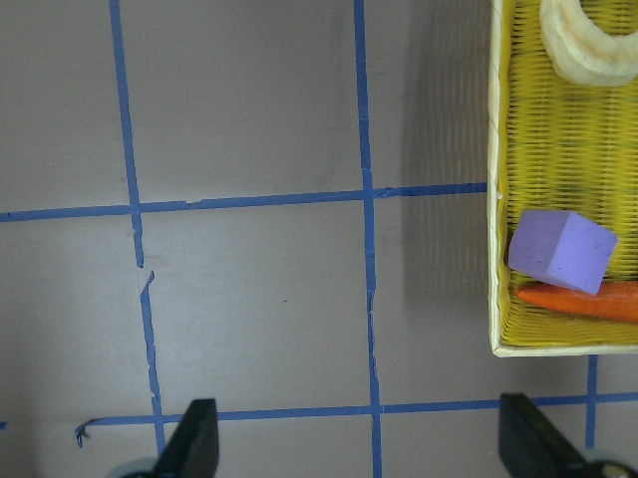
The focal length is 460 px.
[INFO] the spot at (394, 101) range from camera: 0.458 metres
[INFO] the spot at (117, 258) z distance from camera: 0.486 metres
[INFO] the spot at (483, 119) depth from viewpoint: 0.459 metres
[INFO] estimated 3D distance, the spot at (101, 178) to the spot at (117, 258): 0.084 metres
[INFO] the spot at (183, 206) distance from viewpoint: 0.477 metres
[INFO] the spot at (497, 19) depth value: 0.385 metres
